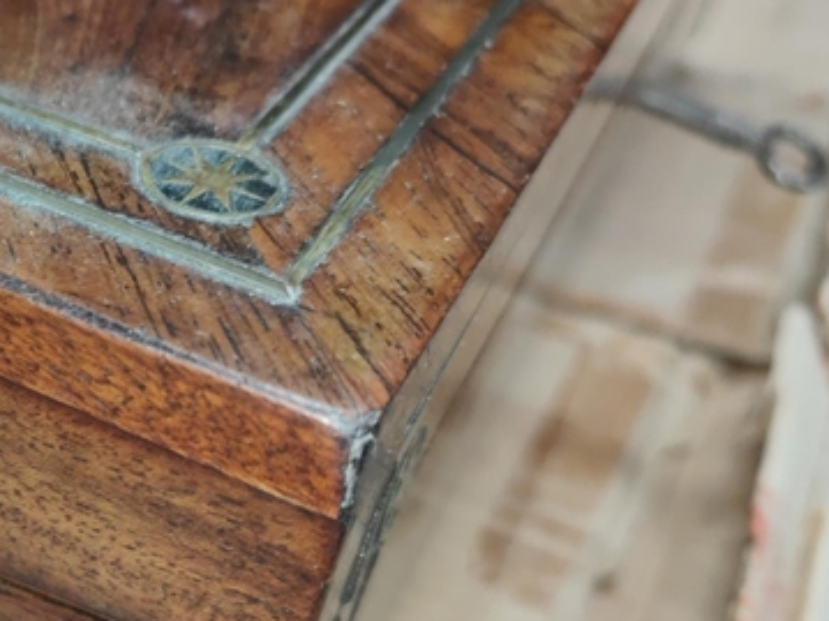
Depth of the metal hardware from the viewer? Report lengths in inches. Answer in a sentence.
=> That's 11.9 inches.
